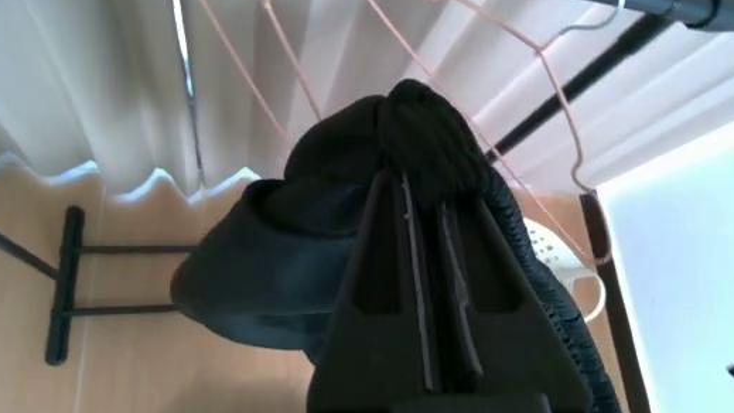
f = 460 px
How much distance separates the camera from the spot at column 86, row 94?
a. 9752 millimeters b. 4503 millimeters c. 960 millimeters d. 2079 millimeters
c
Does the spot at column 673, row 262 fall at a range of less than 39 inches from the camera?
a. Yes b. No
b
